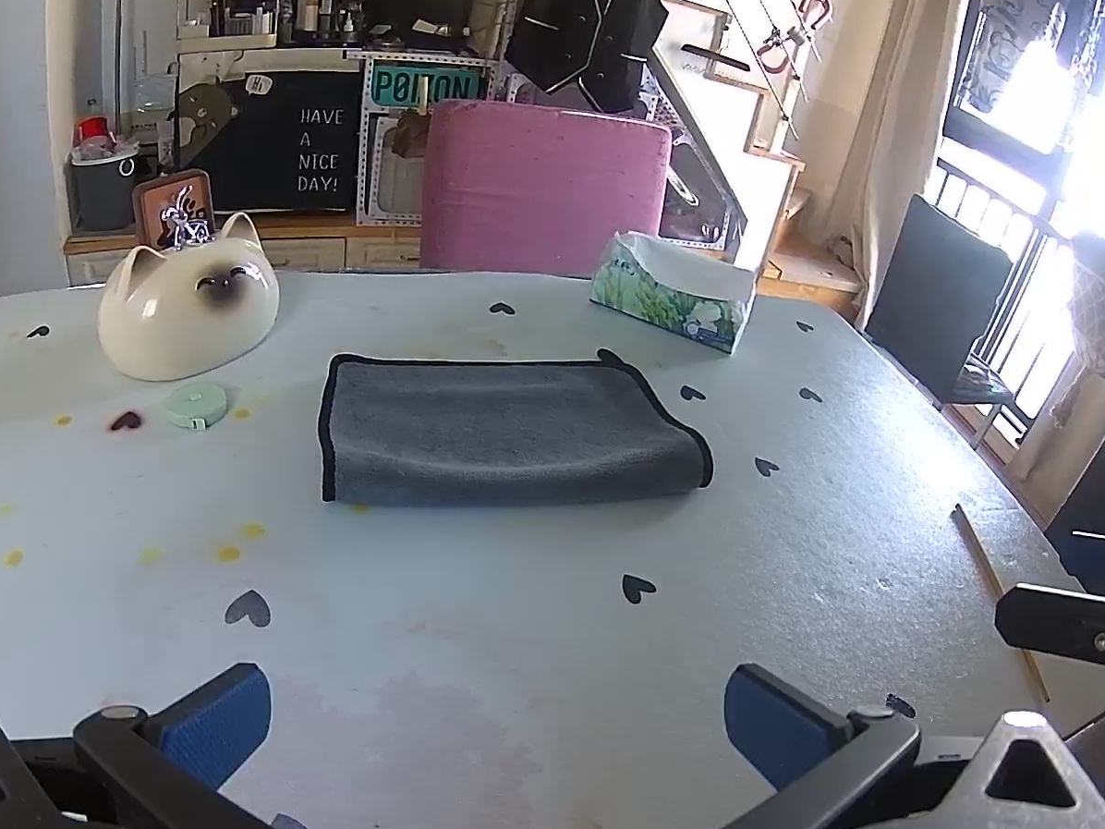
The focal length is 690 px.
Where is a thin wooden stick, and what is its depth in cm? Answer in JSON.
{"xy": [958, 513], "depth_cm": 57.3}
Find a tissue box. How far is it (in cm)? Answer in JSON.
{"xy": [649, 279], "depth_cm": 69.2}
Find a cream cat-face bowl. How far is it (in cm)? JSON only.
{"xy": [183, 312], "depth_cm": 51.3}
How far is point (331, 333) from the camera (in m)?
0.634
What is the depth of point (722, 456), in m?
0.576
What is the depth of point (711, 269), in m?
0.693
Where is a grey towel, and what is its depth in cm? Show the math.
Position in the image: (511, 433)
Edge pixels: (319, 431), (685, 425)
Size in pixels = √((685 − 319)² + (431 − 425)²) = 366 px
True size ≈ 29.0 cm
Distance = focal length × true size / size in pixels = 690 × 29.0 / 366 = 54.7 cm
